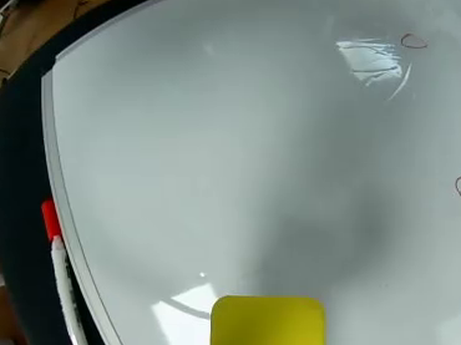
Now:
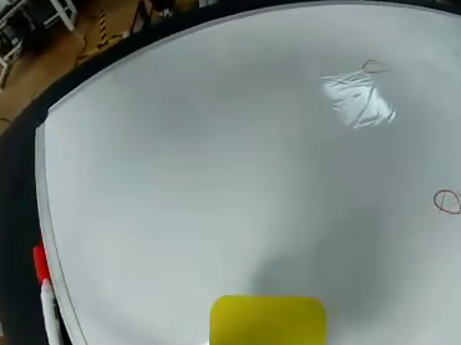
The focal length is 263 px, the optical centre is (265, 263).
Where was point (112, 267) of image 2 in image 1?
[130, 223]
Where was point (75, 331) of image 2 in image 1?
[89, 289]
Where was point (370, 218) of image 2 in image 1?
[391, 194]
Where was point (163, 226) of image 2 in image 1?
[186, 183]
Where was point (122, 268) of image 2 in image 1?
[141, 225]
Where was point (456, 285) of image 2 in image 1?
[460, 268]
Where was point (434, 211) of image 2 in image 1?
[452, 195]
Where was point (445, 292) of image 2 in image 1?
[449, 272]
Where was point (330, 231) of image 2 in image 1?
[353, 201]
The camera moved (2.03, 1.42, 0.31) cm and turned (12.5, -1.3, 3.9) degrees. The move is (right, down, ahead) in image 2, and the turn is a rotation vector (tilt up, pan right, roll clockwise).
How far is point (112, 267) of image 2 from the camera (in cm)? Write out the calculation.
Match in image 1: (130, 223)
Lens distortion: too large to triangulate
Estimated depth: about 18.4 cm
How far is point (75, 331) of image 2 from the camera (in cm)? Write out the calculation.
Match in image 1: (89, 289)
Lens distortion: too large to triangulate
Estimated depth: about 17.8 cm
